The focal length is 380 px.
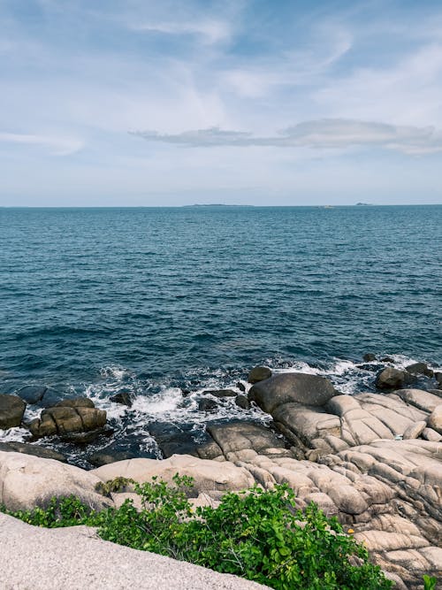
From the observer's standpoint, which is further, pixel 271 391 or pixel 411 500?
pixel 271 391

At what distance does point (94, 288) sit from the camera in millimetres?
54031

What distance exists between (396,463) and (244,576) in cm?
1220

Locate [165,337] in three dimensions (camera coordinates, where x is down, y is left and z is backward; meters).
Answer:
(4.35, 5.67, -38.59)

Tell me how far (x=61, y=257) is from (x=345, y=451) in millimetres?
71093

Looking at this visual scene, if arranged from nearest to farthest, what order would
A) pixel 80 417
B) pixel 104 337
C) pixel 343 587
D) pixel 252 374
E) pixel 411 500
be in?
1. pixel 343 587
2. pixel 411 500
3. pixel 80 417
4. pixel 252 374
5. pixel 104 337

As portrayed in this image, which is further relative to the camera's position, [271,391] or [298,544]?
[271,391]

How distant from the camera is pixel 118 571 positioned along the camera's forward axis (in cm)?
837

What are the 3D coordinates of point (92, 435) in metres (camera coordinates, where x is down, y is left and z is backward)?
(9.15, 8.37, -24.50)

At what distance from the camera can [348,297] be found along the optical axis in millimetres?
50469

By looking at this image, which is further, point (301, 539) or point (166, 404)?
point (166, 404)

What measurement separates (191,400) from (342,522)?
14.9 m

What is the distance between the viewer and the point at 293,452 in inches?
877

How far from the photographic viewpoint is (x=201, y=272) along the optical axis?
65.7 metres

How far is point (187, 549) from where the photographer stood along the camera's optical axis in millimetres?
9883

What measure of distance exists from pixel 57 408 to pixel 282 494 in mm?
19619

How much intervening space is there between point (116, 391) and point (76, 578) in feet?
71.5

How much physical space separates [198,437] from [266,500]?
47.8 feet

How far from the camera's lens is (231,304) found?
4797 cm

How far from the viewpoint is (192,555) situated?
9.56 meters

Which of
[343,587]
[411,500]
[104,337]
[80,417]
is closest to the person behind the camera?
[343,587]

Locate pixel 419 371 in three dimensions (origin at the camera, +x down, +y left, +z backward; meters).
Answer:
(6.54, -16.86, -31.98)

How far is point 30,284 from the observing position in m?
55.7
